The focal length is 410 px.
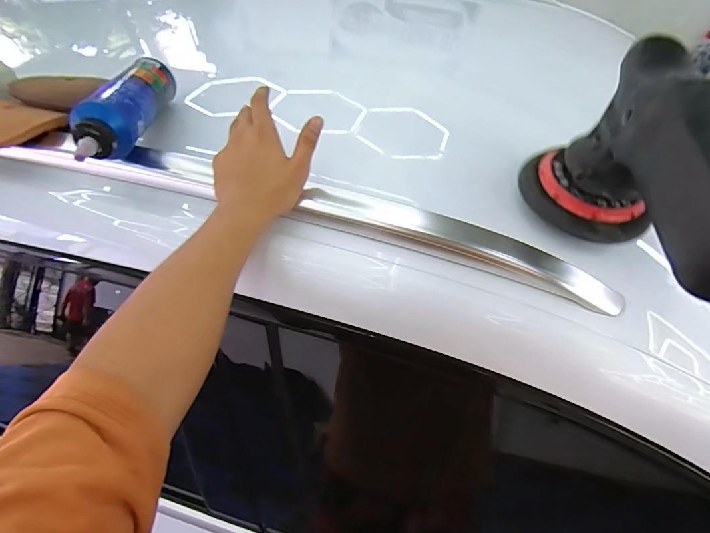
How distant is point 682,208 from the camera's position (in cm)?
32.3

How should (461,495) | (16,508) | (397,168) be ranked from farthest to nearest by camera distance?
(397,168) → (461,495) → (16,508)

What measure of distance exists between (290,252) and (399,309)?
155mm

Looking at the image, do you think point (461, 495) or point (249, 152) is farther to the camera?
point (461, 495)

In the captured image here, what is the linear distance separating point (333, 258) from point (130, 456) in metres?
0.296

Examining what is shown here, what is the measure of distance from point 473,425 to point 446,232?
0.468 m

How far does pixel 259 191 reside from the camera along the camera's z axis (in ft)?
1.339

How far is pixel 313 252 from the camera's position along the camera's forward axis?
1.545 feet

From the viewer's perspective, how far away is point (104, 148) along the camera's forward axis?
0.442m

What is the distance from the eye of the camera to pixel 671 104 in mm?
348

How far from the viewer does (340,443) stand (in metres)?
0.846

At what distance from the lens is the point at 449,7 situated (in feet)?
7.969

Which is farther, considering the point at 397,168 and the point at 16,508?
the point at 397,168

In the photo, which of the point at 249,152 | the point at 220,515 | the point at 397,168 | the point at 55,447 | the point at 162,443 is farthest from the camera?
the point at 397,168

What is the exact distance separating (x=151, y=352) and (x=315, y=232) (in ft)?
0.777

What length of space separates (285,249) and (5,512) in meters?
0.314

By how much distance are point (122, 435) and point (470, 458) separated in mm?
716

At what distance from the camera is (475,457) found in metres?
0.795

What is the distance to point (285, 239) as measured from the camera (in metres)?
0.452

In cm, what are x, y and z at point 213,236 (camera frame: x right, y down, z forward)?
(-13.6, -2.8, 38.8)

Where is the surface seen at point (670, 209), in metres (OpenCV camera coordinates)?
(0.249, -0.044, 0.332)

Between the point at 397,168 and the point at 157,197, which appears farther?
the point at 397,168

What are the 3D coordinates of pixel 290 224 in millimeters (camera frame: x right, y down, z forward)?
(-74, -46, 462)
